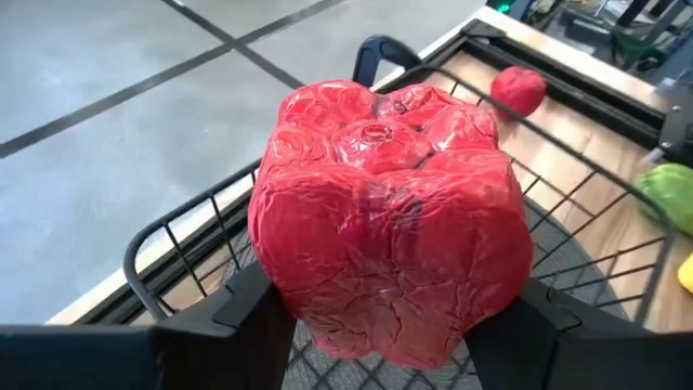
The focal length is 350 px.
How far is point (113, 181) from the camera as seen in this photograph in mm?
1289

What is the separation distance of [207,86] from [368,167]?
180.7 centimetres

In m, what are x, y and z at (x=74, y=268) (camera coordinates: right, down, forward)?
(-0.862, 0.220, 1.089)

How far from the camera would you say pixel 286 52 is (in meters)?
1.904

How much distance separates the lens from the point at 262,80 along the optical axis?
1.742 meters

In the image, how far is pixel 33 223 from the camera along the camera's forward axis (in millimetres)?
1152

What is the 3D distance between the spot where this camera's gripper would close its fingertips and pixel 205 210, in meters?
0.257

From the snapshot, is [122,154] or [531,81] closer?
[531,81]

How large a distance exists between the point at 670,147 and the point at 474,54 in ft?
0.959

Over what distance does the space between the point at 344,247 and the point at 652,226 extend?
0.480 metres

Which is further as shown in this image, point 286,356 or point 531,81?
point 531,81

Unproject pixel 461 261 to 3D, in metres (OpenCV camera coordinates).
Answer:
(0.021, 0.012, 0.065)

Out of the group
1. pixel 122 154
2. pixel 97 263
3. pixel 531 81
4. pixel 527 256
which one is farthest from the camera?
pixel 122 154

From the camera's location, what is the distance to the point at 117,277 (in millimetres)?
275

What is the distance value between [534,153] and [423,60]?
0.198m

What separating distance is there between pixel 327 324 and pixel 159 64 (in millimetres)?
1988

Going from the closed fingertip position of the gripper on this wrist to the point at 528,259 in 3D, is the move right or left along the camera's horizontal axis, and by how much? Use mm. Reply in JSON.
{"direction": "right", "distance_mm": 25}

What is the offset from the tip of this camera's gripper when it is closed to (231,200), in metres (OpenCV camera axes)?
(-0.120, -0.016, 0.218)

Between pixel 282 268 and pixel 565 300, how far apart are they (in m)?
0.057

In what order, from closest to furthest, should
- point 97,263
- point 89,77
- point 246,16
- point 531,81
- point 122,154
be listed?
point 531,81
point 97,263
point 122,154
point 89,77
point 246,16

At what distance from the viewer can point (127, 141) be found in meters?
1.405

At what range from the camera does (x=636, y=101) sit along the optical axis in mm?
517

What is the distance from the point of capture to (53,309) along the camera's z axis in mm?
1014

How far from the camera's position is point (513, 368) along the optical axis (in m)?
0.072

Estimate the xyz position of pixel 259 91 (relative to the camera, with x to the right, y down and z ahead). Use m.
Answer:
(-0.431, -0.514, 1.689)

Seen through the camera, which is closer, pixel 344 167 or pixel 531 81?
pixel 344 167

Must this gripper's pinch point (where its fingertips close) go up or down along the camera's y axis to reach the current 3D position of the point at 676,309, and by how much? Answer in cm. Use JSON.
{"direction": "down", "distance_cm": 9.0}
